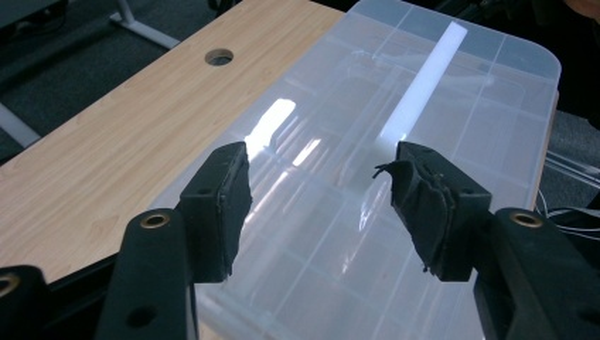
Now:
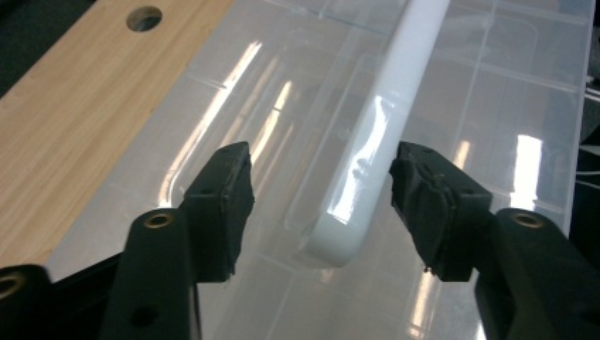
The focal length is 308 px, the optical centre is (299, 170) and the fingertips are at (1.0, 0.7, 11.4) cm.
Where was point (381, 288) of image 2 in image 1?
[383, 288]
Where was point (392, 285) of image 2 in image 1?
[394, 286]
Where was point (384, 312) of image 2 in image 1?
[385, 309]
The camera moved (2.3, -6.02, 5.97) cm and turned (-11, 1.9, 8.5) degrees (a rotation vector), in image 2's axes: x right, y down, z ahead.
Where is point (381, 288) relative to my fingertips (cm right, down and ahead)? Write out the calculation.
In image 1: (383, 288)
Lens distortion: small
Corrected for the turn = (383, 288) rotated by (11, -1.9, -8.5) degrees = (380, 212)
Disparity in y = 212 − 288 = -76 px
Pixels from centre = 212 − 170 = 42 px
Depth = (focal length × move down − pixels from centre × move ahead) / disparity = (308 × (-6.02) − 42 × 5.97) / (-76) = (-1854.16 − 250.74) / (-76) = -2104.9 / (-76) = 27.7 cm
Right of the camera = (x − centre x) × depth / focal length = (381 − 299) × 27.7 / 308 = 7.4 cm
Down from the camera = (y − centre y) × depth / focal length = (288 − 170) × 27.7 / 308 = 10.6 cm
Offset = (right, down, depth) − fingertips = (7.4, 10.6, 27.7) − (1.0, 0.7, 11.4) = (6.4, 9.9, 16.3) cm
Between the fingers? no
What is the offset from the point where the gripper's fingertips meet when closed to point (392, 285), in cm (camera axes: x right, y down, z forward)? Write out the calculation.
In image 1: (394, 286)
Lens distortion: small
Corrected for the turn = (394, 286) rotated by (11, -1.9, -8.5) degrees = (390, 208)
Disparity in y = 208 − 285 = -77 px
Pixels from centre = 208 − 170 = 38 px
Depth = (focal length × move down − pixels from centre × move ahead) / disparity = (308 × (-6.02) − 38 × 5.97) / (-77) = (-1854.16 − 226.86) / (-77) = -2081.02 / (-77) = 27.0 cm
Right of the camera = (x − centre x) × depth / focal length = (392 − 299) × 27.0 / 308 = 8.2 cm
Down from the camera = (y − centre y) × depth / focal length = (285 − 170) × 27.0 / 308 = 10.1 cm
Offset = (right, down, depth) − fingertips = (8.2, 10.1, 27.0) − (1.0, 0.7, 11.4) = (7.2, 9.4, 15.6) cm
Between the fingers? no
